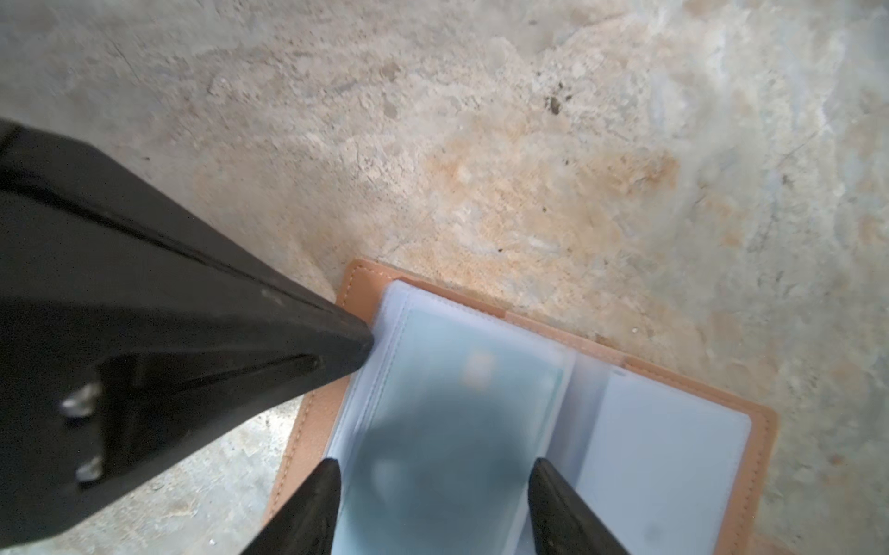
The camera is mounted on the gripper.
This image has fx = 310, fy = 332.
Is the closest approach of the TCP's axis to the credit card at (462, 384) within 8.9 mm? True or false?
false
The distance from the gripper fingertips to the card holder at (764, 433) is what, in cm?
12.1 cm away.
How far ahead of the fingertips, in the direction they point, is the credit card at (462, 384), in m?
Approximately 0.018 m.
